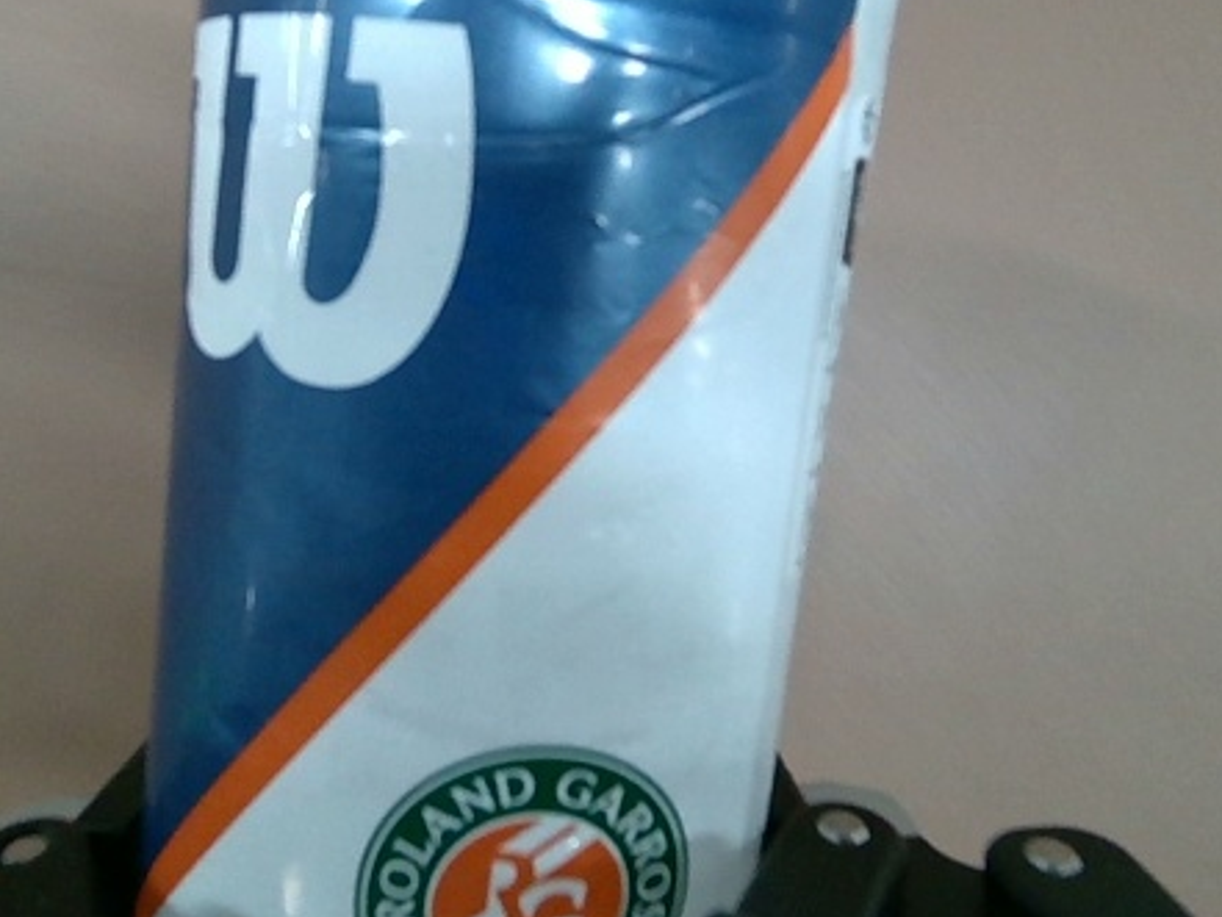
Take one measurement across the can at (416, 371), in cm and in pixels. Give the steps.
Physical span ≈ 6.4 cm
Edge pixels: (181, 357), (828, 398)
Apparent span = √((828 - 181)² + (398 - 357)²) = 648 px
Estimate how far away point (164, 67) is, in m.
0.250
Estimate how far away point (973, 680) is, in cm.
24.6
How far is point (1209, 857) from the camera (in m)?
0.245
